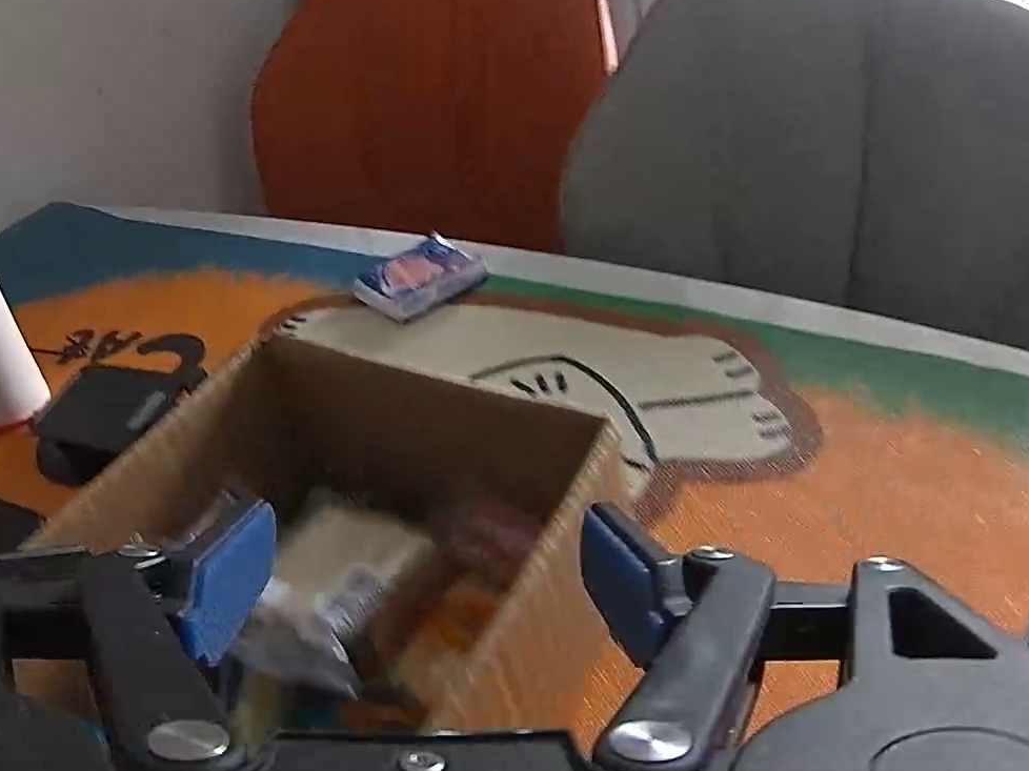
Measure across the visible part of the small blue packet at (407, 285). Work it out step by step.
Physical size ≈ 7.3 cm
Edge pixels: (370, 306), (466, 252)
Apparent size = sqrt((466 - 370)^2 + (306 - 252)^2) = 110 px
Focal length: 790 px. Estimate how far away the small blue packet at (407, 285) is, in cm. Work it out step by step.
Distance from the camera = focal length * physical size / apparent size = 790 * 7.3 / 110 = 52.4 cm
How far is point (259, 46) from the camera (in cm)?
101.1
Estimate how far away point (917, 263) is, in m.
0.521
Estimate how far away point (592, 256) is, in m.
0.595
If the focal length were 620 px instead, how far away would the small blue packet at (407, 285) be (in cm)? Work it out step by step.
Distance from the camera = focal length * physical size / apparent size = 620 * 7.3 / 110 = 41.1 cm
